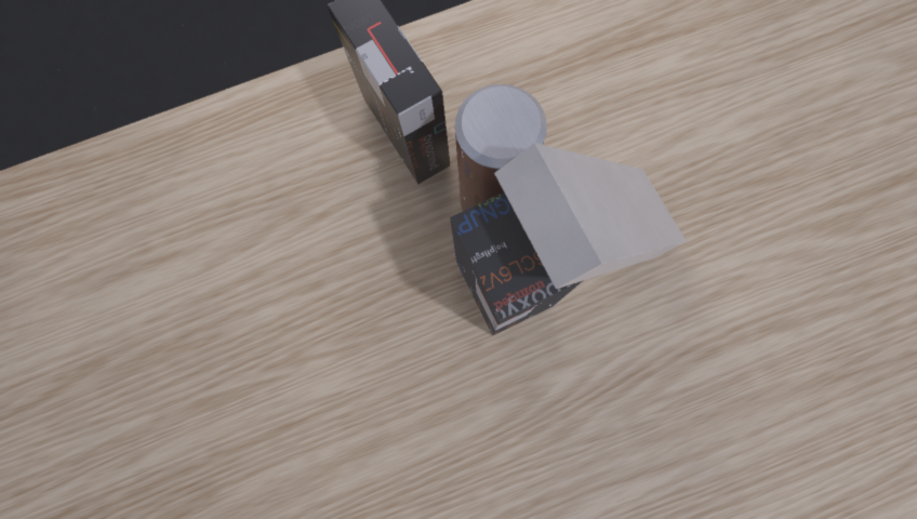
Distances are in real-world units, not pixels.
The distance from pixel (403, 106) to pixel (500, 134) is 7 centimeters.
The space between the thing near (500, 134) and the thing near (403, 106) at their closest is 2 centimeters.
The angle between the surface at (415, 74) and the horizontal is 0 deg.
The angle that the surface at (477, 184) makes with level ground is 90 deg.
